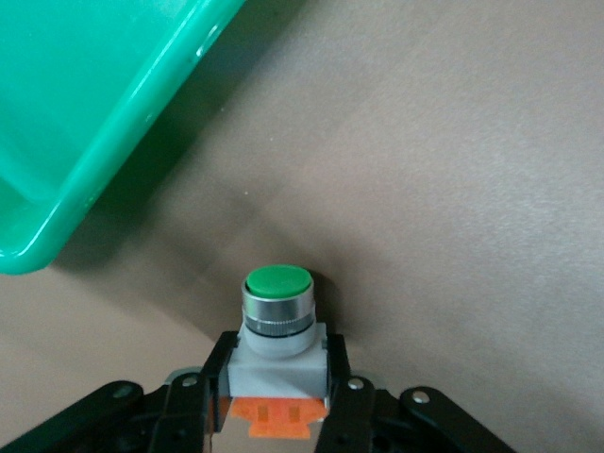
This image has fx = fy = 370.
in the picture how much farther away the point at (129, 312) is than the green-capped button @ (276, 329)
[1] 39 mm
[2] 72 mm
-> [1] 39 mm
Based on this photo, what's the distance between the green-capped button @ (276, 329) and the point at (318, 184)?
[1] 29 mm
[2] 15 mm
[3] 56 mm
[4] 109 mm
-> [3] 56 mm
Using depth, how far is the point at (161, 17) from the point at (129, 312)?
[1] 125 mm
[2] 73 mm
[3] 212 mm
[4] 362 mm
-> [1] 125 mm
depth from camera for the point at (55, 198)
[1] 128 mm
[2] 306 mm
[3] 198 mm
[4] 474 mm
-> [1] 128 mm
From this vantage point, how far off is the point at (318, 184)?
[1] 140 mm
[2] 73 mm
-> [1] 140 mm
